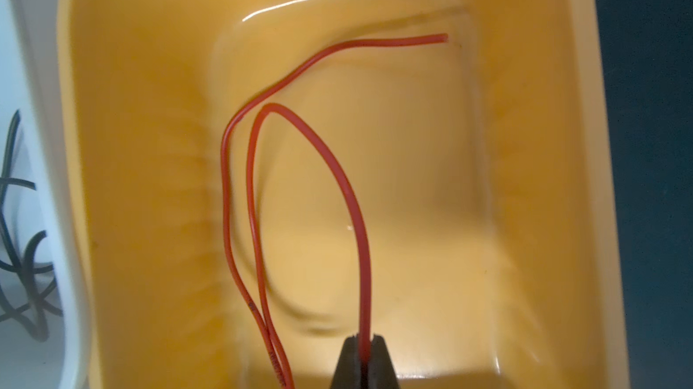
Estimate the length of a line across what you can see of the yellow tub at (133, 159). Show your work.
True span ≈ 16.5 cm
Edge pixels: (71, 193), (613, 193)
Span in the image = 613 − 71 = 542 px
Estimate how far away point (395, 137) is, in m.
0.144
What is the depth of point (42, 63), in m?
0.104
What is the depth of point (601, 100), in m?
0.074
